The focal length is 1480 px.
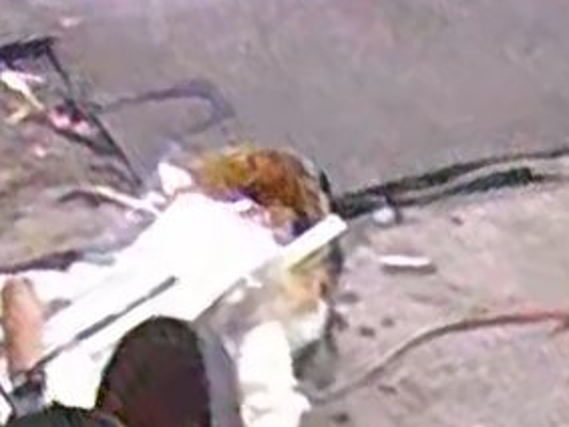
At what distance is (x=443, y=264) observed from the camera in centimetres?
134.8

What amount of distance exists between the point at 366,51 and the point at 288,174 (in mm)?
497

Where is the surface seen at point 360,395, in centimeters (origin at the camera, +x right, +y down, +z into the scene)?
(6.0, 14.4, 117.9)

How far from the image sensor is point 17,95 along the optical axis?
5.071ft

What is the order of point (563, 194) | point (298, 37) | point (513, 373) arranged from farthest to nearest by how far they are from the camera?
point (298, 37)
point (563, 194)
point (513, 373)

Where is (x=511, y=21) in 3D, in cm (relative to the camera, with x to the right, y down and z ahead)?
(26.9, -22.7, 174.1)

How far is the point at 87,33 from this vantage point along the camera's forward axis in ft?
5.38

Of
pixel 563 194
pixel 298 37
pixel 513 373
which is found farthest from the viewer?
pixel 298 37

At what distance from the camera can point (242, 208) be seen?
1.21 meters

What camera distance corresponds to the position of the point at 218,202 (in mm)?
1204

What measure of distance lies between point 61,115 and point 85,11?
0.23 metres

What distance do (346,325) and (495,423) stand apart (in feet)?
0.57

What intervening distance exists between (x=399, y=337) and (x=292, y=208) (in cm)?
14.0

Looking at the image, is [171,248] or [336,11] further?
[336,11]

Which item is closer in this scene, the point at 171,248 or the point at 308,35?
the point at 171,248

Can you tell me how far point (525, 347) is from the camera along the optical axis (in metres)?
1.20

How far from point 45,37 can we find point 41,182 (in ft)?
0.90

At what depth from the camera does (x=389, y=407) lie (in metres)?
1.17

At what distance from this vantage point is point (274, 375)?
1.13 meters

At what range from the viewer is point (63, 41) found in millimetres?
1639

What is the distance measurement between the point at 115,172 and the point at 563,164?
1.438ft

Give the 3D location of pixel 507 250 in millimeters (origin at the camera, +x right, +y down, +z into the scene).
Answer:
(196, 32, 1307)

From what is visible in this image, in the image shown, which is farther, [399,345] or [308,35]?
[308,35]
